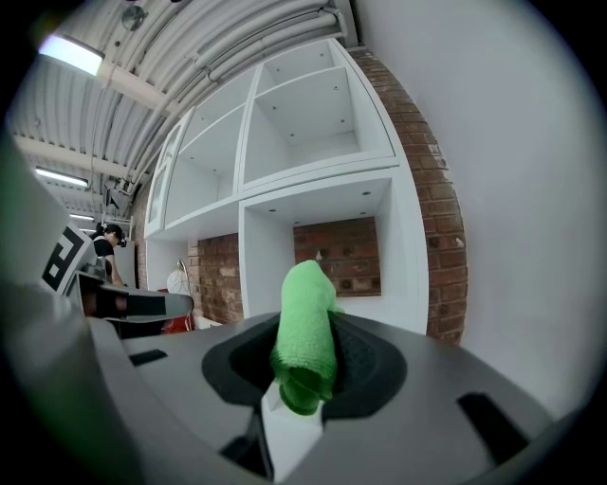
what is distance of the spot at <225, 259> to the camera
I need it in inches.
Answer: 26.9 in
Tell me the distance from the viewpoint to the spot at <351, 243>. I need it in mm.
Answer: 482 mm
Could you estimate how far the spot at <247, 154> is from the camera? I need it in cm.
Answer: 27.4 cm
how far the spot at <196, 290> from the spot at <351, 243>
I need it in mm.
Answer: 961 mm
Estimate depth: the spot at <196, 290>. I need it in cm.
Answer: 77.2 cm
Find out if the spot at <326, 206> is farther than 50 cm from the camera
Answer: nope
